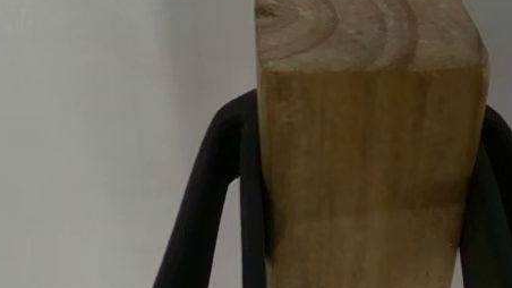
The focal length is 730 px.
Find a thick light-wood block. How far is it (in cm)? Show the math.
Pixel: (365, 184)
Edges: (263, 171), (473, 166)
Size in pixels = √((473 − 263)² + (171 − 166)²) = 210 px
Physical size ≈ 2.9 cm
Distance from the camera = focal length × physical size / size in pixels = 730 × 2.9 / 210 = 10.1 cm
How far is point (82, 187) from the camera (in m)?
0.165
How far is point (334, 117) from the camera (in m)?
0.095
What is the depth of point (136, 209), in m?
0.168
